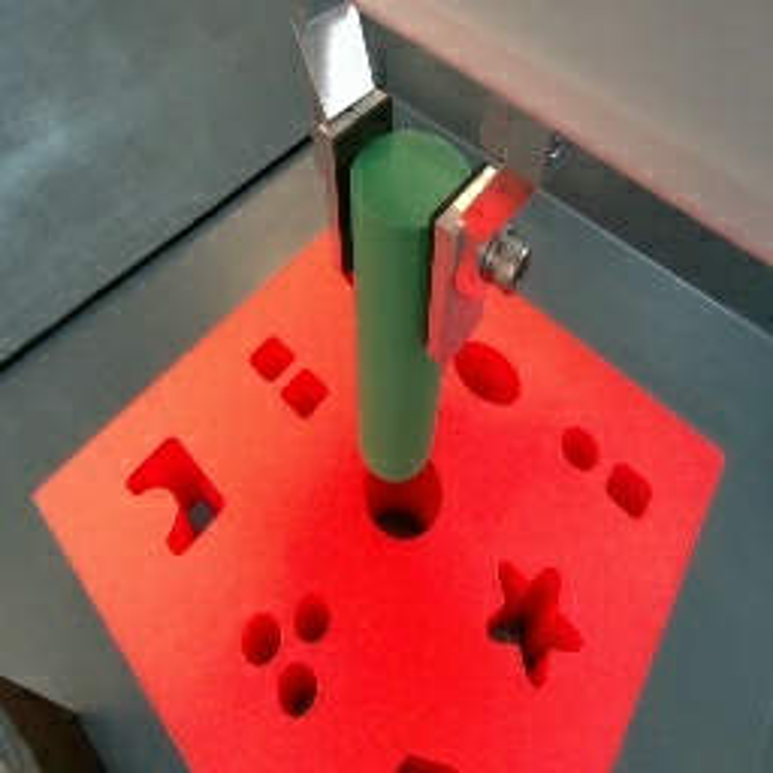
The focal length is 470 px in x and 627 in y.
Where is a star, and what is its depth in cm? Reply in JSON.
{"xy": [529, 617], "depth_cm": 21.5}
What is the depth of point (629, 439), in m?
0.23
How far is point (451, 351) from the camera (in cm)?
13.6
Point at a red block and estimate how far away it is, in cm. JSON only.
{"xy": [282, 605], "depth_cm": 18.7}
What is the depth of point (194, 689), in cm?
17.1
